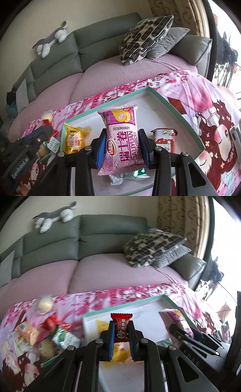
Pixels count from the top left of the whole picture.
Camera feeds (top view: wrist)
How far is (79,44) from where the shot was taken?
845 mm

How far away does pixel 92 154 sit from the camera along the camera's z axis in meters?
0.07

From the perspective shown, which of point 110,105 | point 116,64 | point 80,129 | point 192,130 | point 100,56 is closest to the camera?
point 192,130

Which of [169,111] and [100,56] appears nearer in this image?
[169,111]

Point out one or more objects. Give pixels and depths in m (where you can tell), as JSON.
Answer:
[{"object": "white tray", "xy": [147, 113], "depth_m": 0.232}, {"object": "green-clear wrapper", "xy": [128, 176]}, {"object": "pink cloth", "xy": [211, 93]}, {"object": "purple roll pkt", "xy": [121, 135], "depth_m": 0.094}]

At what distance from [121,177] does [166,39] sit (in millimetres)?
660

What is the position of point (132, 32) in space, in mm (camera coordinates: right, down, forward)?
(71, -406, 464)

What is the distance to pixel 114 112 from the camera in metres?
0.12

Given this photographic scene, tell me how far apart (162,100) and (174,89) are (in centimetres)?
9.8

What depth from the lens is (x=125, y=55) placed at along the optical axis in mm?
489

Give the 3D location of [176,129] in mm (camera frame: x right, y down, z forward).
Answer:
(124, 67, 169)

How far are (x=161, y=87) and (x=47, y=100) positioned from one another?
733 mm

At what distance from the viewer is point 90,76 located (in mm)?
557

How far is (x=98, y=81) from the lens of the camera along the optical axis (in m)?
0.46

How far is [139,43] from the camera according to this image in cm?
43.9

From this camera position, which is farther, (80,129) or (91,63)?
(91,63)

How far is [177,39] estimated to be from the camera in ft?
1.41

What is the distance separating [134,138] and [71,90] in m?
0.63
